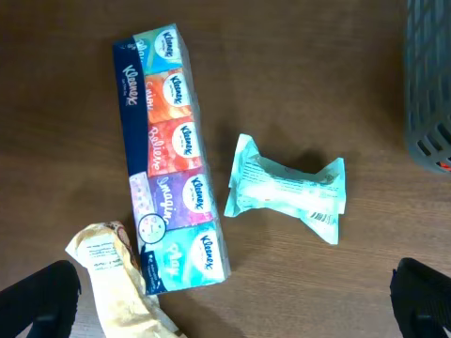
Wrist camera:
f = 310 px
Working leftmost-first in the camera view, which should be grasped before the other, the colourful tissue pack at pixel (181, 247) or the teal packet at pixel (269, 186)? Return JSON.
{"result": "the colourful tissue pack"}
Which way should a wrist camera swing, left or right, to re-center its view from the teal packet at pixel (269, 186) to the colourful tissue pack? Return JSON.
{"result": "left"}
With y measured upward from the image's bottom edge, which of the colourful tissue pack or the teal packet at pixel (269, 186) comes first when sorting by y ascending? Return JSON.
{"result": "the colourful tissue pack"}
